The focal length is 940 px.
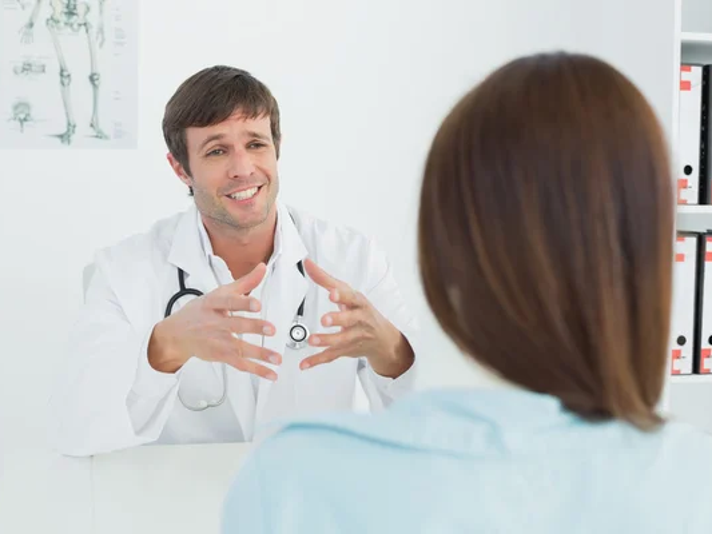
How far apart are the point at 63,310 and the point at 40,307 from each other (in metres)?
0.06

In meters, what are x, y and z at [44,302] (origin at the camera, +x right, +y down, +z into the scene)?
(-0.85, 0.10, 2.54)

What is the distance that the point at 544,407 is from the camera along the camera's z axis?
63 cm

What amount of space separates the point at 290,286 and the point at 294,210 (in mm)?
247

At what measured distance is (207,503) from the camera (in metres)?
1.32

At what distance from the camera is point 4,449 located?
8.43 feet

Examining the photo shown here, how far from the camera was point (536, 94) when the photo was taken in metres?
0.64

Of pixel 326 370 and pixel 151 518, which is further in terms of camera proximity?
pixel 326 370

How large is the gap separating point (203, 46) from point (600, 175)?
211 cm

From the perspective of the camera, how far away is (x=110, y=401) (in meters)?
1.61

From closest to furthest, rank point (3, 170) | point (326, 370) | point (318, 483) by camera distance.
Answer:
point (318, 483) → point (326, 370) → point (3, 170)

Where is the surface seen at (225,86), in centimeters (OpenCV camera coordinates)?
(-27, -38, 195)

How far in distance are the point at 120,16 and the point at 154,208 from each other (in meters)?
0.52

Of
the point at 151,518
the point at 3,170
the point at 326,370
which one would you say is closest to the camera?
the point at 151,518

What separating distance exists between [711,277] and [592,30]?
910mm

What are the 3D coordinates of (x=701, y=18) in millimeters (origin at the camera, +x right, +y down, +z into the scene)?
(1008, -726, 2747)

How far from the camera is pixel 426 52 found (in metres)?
2.74

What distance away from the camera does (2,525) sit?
1245mm

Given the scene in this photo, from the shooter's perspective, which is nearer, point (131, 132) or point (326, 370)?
point (326, 370)

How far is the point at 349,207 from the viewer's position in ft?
8.96

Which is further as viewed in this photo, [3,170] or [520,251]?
[3,170]

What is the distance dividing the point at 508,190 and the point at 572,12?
2373 mm

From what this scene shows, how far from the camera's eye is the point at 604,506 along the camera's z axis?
62 cm
